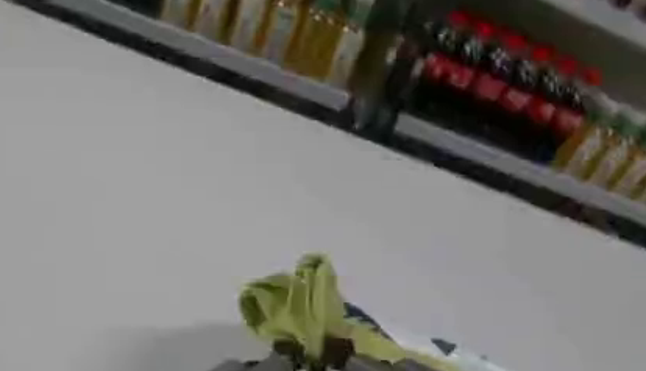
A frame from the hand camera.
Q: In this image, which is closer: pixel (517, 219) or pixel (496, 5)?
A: Pixel (517, 219).
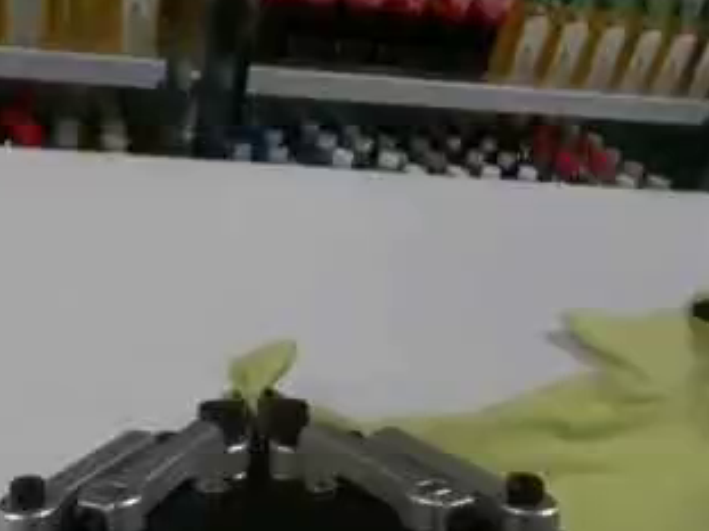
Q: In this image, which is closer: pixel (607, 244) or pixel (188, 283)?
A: Pixel (188, 283).
